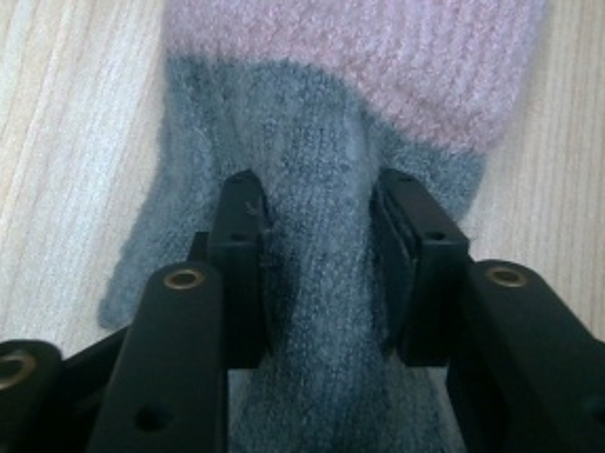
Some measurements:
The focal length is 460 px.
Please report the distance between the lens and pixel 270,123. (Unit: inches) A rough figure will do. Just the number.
4

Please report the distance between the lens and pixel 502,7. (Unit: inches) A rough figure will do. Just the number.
4

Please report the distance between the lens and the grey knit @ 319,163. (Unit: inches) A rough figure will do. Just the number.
4

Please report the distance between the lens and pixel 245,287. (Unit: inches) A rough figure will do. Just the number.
3

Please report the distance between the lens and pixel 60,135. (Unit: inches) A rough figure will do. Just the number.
5

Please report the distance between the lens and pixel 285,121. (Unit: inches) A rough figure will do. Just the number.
4

